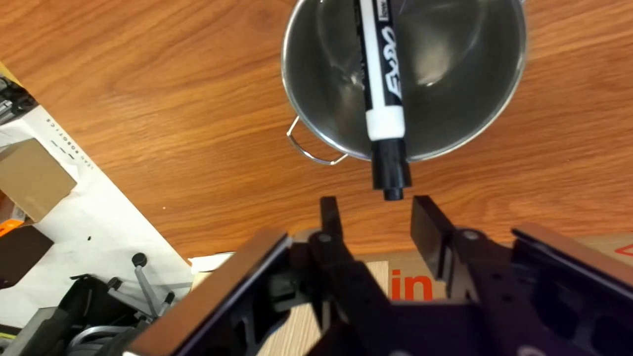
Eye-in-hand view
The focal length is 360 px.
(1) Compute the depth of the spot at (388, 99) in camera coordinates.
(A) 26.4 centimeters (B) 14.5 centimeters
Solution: B
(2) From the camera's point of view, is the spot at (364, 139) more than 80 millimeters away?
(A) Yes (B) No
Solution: A
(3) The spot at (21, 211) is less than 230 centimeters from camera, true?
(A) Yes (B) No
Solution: A
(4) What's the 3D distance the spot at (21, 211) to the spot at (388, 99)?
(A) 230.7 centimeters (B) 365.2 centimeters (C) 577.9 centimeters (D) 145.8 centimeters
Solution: D
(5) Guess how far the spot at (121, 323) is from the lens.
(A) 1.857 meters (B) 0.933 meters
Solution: A
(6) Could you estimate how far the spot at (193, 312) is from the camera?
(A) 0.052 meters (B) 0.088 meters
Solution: B
